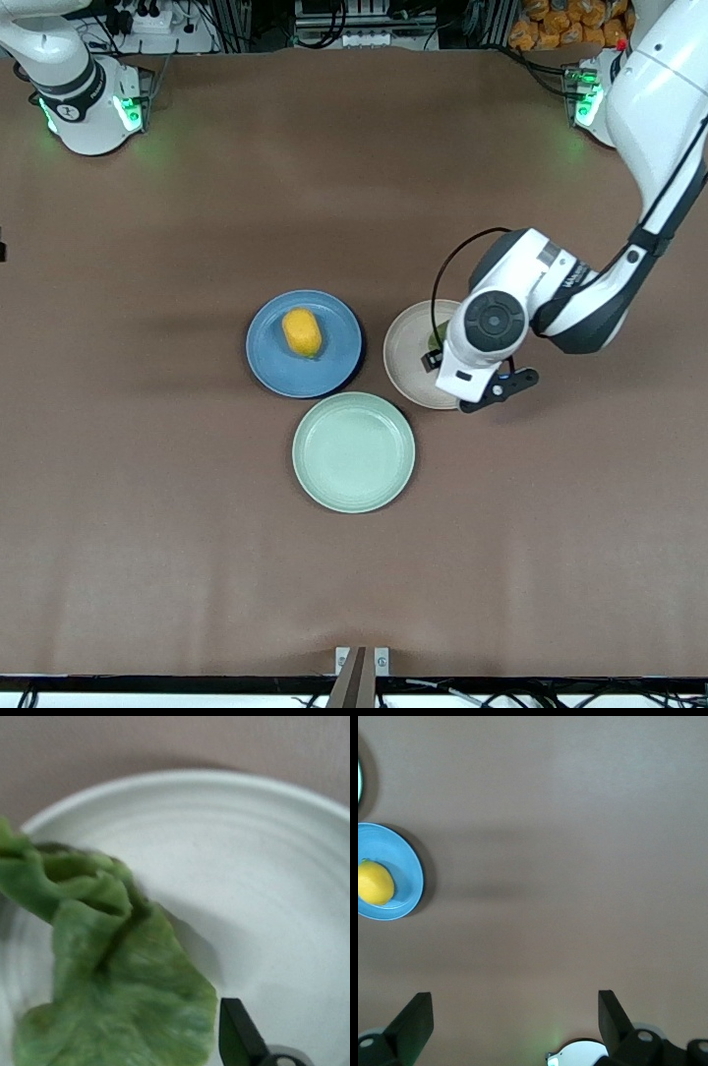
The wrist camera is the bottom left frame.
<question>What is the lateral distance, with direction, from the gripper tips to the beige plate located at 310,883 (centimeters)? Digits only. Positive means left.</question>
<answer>-7.5</answer>
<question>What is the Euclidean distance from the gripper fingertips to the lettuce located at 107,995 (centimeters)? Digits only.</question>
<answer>1.8</answer>
